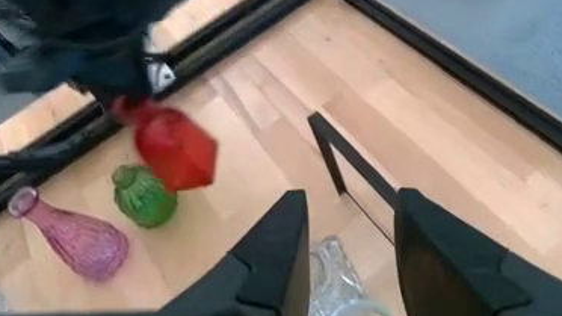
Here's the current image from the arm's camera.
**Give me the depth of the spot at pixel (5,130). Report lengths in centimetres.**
Roughly 80.0 cm.

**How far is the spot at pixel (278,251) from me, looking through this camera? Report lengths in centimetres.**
Roughly 7.7 cm.

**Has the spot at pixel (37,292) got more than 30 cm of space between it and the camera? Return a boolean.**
True

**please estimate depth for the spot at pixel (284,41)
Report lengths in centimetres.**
Roughly 73.9 cm.

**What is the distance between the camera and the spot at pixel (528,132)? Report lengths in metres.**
Roughly 0.531 m.

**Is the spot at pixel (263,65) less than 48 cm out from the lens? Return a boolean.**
False

